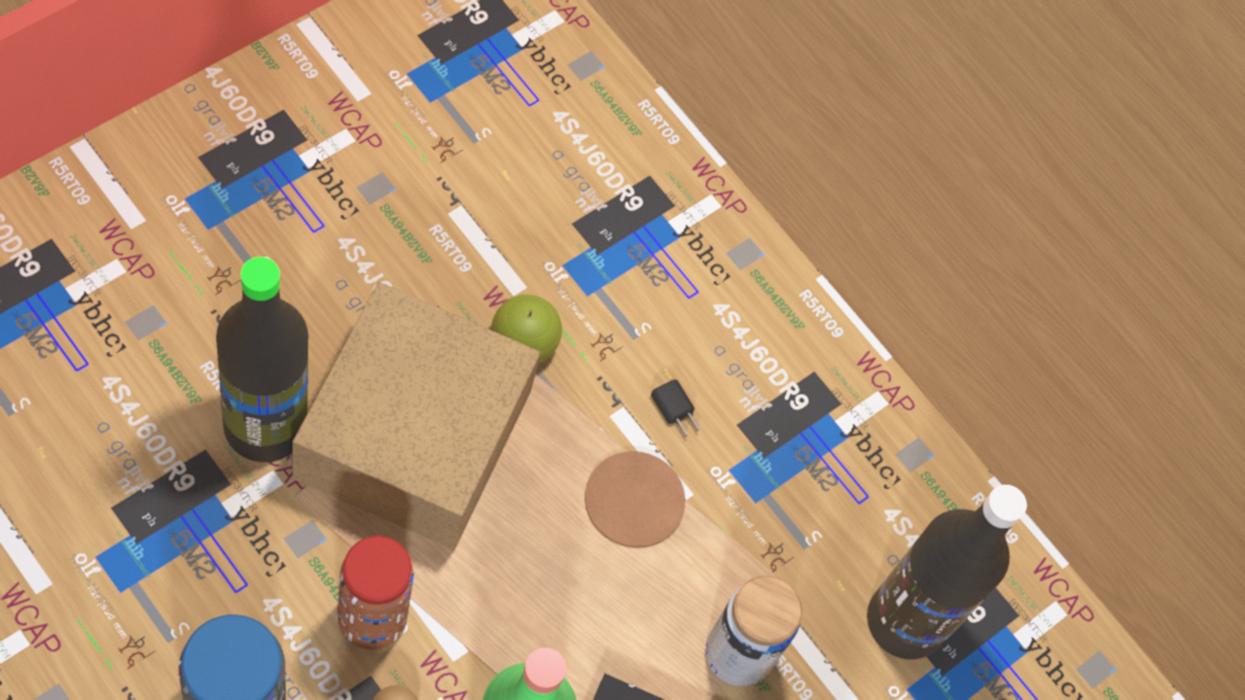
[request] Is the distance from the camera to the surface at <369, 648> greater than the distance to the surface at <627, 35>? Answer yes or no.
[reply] No
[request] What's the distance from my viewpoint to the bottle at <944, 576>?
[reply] The camera is 5.6 feet from the bottle at <944, 576>.
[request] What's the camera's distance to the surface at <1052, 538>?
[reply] It's roughly 9.7 feet from the lens.
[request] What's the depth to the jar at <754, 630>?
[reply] It's about 5.7 feet away.
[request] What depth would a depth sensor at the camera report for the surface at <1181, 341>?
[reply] 10.2 feet.
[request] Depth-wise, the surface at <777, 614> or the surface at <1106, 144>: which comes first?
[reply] The surface at <777, 614>, I think.
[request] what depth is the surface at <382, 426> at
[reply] About 6.0 feet from the camera.
